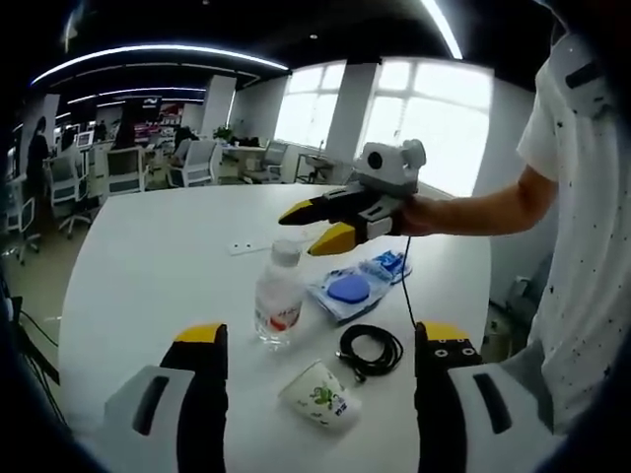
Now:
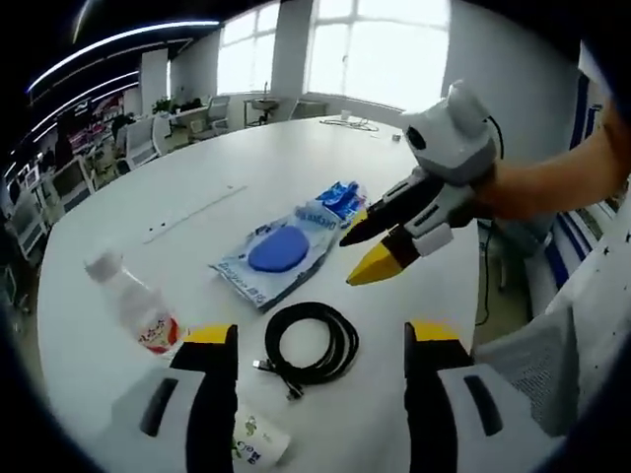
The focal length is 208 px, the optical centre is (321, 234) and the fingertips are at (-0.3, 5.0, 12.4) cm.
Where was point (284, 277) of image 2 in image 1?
[353, 306]
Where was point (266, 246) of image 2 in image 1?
[340, 284]
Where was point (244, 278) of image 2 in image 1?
[325, 301]
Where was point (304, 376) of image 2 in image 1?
[366, 369]
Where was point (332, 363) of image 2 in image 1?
[386, 362]
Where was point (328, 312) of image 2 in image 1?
[384, 333]
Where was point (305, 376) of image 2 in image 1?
[366, 369]
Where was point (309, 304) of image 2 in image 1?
[371, 326]
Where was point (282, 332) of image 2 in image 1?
[353, 339]
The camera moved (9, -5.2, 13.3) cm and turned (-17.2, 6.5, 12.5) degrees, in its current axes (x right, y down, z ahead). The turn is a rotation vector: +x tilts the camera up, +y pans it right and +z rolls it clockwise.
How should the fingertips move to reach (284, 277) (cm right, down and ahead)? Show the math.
In image 1: (353, 306)
Lens distortion: too large to triangulate
Estimated depth ≈ 29.0 cm
Right of the camera ≈ -5.2 cm
Down from the camera ≈ 6.2 cm
Offset = (right, down, depth) − fingertips = (-5.2, 6.2, 29.0) − (-0.3, 5.0, 12.4) = (-4.9, 1.2, 16.6) cm
If I closed now, would that point be between the fingertips? no
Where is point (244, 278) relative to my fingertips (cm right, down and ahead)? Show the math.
In image 1: (325, 301)
Lens distortion: too large to triangulate
Estimated depth ≈ 27.6 cm
Right of the camera ≈ -10.9 cm
Down from the camera ≈ 6.3 cm
Offset = (right, down, depth) − fingertips = (-10.9, 6.3, 27.6) − (-0.3, 5.0, 12.4) = (-10.6, 1.3, 15.2) cm
If I closed now, would that point be between the fingertips? no
